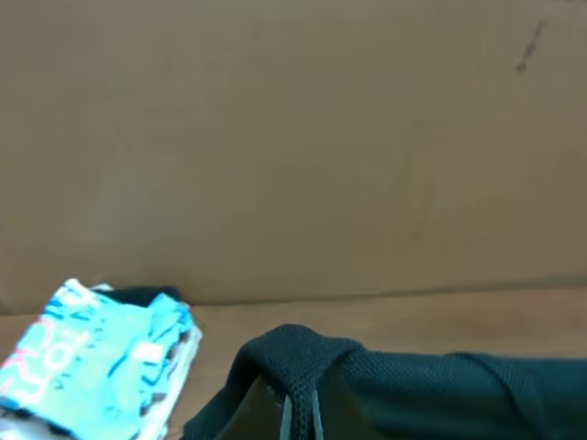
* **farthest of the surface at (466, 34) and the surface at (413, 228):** the surface at (413, 228)
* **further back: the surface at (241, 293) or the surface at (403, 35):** the surface at (241, 293)
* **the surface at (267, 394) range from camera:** 6.8 centimetres
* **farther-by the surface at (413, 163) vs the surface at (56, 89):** 14.2 centimetres
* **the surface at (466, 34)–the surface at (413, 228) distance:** 36.1 centimetres
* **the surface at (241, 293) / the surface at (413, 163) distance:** 43.5 centimetres
